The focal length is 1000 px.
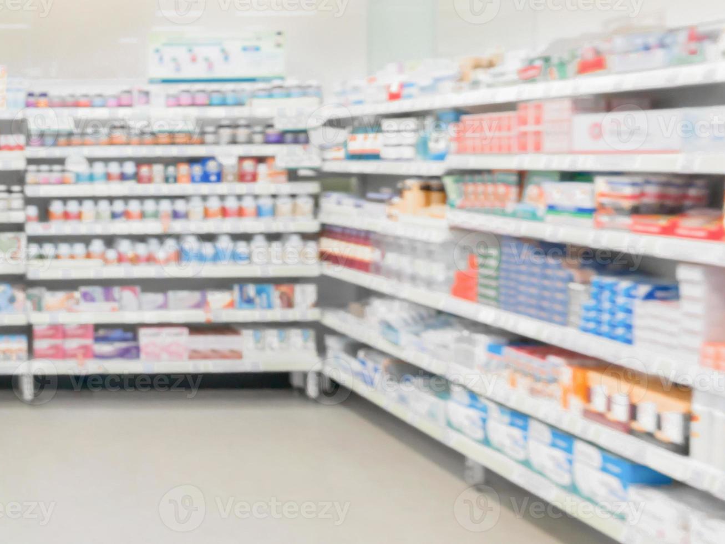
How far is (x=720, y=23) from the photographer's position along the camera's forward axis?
3870 mm

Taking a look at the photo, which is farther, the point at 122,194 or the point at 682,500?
the point at 122,194

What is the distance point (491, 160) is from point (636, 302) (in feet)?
3.80

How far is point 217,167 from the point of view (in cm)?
655

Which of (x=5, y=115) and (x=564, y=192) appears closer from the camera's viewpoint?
(x=564, y=192)

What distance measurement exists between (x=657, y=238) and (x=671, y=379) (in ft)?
1.57

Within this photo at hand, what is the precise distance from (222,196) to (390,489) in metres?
2.77

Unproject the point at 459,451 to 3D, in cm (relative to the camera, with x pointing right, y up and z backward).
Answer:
(48, -89, -497)

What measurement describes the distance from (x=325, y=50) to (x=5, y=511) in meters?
3.97

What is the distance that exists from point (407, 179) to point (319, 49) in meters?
1.60

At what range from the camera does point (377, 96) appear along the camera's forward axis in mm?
5726

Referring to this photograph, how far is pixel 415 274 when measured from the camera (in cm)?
537

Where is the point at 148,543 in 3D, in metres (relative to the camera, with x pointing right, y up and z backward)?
(-0.88, -1.12, -4.14)

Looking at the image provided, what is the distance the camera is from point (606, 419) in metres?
3.76

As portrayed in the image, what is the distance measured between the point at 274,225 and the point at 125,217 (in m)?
0.99

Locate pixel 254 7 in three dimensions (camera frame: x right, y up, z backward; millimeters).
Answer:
(-769, 1889, -7176)

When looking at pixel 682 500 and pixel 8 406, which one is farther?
pixel 8 406

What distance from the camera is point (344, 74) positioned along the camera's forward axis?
23.5 ft

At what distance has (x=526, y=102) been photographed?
14.8 ft

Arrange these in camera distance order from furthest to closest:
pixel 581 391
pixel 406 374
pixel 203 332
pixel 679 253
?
pixel 203 332 > pixel 406 374 > pixel 581 391 > pixel 679 253

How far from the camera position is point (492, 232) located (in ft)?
15.8

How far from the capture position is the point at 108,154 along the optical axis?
6438mm

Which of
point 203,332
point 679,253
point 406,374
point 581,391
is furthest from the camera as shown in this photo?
point 203,332
